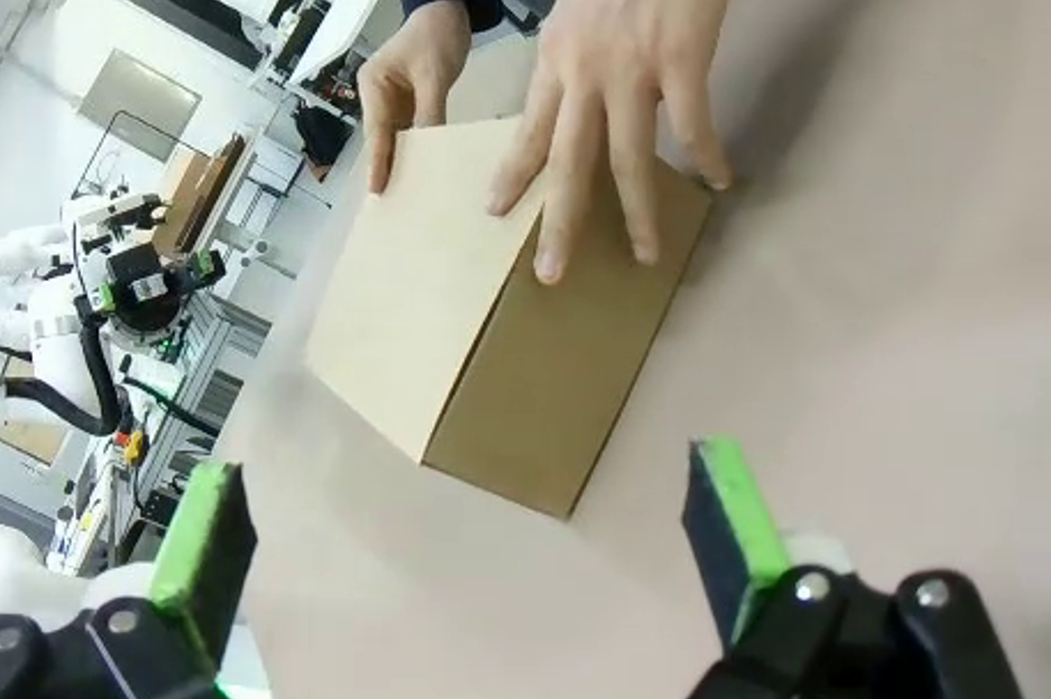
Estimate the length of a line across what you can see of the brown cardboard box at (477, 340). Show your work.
Physical size ~ 13.5 cm
Opposite edges: (425, 462), (542, 192)
Size in pixels = sqrt((542 - 425)**2 + (462 - 192)**2) = 294 px
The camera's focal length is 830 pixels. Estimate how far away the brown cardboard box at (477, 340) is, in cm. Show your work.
Depth = focal length * physical size / size in pixels = 830 * 13.5 / 294 = 38.1 cm
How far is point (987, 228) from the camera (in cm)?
25.2
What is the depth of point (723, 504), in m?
0.115
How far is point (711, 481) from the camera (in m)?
0.123
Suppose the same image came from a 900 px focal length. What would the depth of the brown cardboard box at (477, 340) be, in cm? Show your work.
Depth = focal length * physical size / size in pixels = 900 * 13.5 / 294 = 41.3 cm
